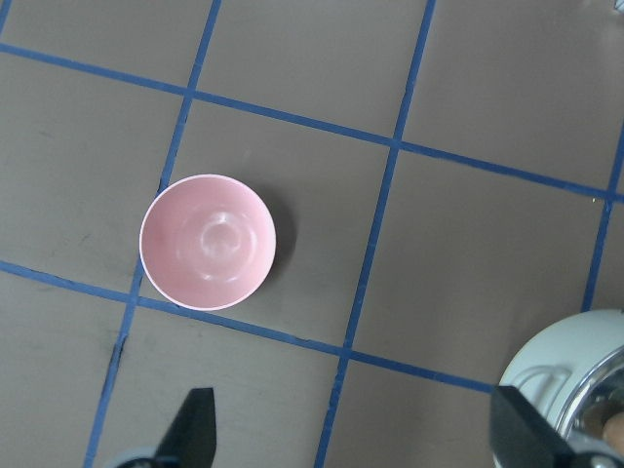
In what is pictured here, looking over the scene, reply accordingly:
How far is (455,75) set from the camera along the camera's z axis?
512mm

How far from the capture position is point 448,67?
1.681 feet

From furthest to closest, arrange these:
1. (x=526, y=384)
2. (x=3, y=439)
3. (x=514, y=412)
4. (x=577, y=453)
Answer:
1. (x=3, y=439)
2. (x=526, y=384)
3. (x=514, y=412)
4. (x=577, y=453)

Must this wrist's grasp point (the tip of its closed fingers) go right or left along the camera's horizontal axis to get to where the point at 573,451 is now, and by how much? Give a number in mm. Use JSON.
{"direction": "right", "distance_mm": 52}

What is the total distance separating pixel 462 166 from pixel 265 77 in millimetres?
243

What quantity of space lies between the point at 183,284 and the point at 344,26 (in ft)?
1.115

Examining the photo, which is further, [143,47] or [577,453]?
[143,47]

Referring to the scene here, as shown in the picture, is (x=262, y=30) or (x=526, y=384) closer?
(x=526, y=384)

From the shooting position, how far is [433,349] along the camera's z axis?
0.485 metres

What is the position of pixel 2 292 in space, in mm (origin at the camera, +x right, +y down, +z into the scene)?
(-343, 64, 491)

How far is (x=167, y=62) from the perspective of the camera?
51.4 centimetres

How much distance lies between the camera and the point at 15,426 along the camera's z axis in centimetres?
47.9

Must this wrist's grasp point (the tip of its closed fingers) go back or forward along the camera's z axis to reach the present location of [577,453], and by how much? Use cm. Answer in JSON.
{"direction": "back", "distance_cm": 5.3}

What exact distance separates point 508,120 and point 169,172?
385 mm

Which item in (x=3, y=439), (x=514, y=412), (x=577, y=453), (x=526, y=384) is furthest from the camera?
(x=3, y=439)

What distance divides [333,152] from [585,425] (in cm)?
37.2

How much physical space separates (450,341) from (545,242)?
151 millimetres

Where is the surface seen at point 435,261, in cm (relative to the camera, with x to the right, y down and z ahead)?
(13.0, 3.1, 49.3)

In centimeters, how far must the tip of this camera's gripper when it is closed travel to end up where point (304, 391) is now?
34.0

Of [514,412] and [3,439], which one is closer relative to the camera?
[514,412]

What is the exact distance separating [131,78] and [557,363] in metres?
0.525

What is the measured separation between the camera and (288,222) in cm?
49.8

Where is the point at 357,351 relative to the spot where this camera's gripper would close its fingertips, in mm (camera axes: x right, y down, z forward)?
(32, 69, 325)

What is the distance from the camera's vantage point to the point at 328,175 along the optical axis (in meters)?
0.502

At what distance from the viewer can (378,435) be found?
1.565ft

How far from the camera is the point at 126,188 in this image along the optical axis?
0.502 meters

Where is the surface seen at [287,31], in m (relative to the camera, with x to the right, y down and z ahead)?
(-0.033, -0.231, 0.516)
